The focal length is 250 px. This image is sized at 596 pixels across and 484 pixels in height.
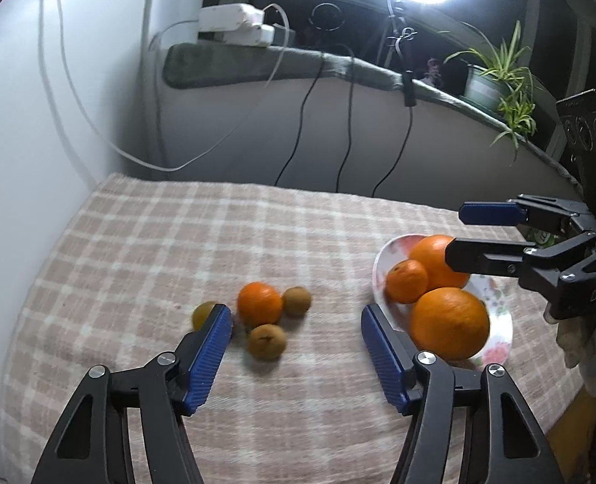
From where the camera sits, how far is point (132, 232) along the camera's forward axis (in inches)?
9.72

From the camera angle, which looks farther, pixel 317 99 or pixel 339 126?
pixel 339 126

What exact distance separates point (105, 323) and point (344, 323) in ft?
0.70

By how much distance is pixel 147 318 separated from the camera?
7.10 inches

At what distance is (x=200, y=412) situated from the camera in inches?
5.40

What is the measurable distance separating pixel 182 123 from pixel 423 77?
1104 mm

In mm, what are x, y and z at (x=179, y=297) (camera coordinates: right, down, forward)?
(-104, 49, 204)

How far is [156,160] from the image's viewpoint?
46.0 centimetres

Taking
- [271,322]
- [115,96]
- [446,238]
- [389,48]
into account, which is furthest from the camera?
[389,48]

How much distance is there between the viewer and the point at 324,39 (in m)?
0.90

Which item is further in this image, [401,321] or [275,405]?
[401,321]

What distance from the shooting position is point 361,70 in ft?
1.18

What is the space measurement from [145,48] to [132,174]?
25.0 cm

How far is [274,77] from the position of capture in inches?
14.35

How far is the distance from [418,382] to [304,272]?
0.613 feet

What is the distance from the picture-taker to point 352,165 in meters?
0.48

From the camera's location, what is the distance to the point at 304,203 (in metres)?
0.34

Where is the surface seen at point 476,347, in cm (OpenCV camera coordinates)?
(13.7, 8.0, 14.7)

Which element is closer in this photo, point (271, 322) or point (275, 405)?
point (275, 405)

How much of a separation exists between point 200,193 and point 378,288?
250 millimetres

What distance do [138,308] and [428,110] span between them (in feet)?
1.80

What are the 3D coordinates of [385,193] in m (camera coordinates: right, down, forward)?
(0.191, -0.107, 0.527)

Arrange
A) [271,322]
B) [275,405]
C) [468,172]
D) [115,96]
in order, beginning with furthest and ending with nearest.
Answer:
[468,172] → [115,96] → [271,322] → [275,405]
